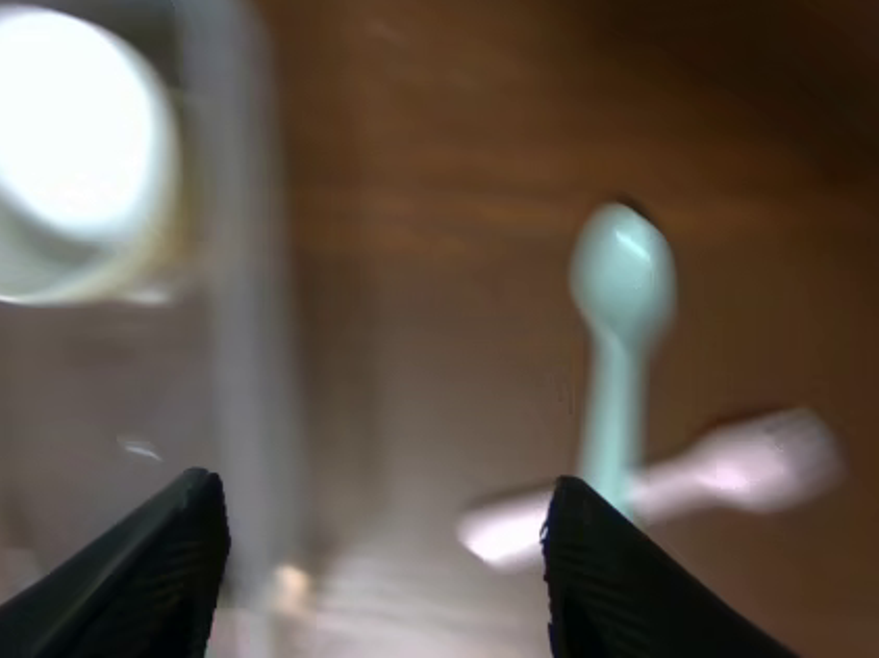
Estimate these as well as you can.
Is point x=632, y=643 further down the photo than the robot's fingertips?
Yes
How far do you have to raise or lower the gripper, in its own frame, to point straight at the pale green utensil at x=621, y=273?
Down 5.0 cm
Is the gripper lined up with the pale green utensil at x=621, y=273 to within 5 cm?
No
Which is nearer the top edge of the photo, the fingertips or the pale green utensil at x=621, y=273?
The pale green utensil at x=621, y=273
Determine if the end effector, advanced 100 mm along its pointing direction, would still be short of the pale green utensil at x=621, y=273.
Yes
